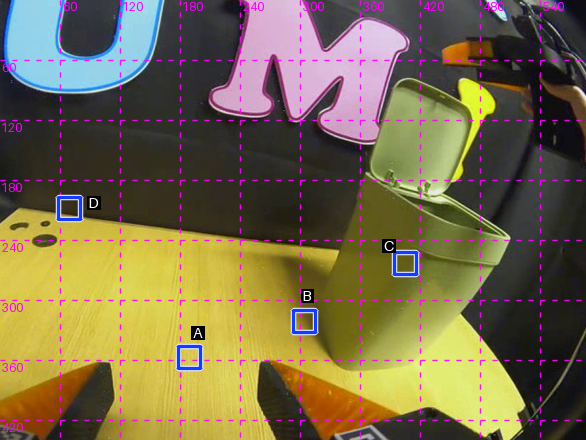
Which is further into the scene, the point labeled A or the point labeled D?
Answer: point labeled D
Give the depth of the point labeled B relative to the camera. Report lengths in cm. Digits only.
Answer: 52.7
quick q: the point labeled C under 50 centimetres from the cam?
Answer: yes
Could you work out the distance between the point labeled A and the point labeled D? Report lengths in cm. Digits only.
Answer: 47.0
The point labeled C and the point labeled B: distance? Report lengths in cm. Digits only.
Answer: 25.1
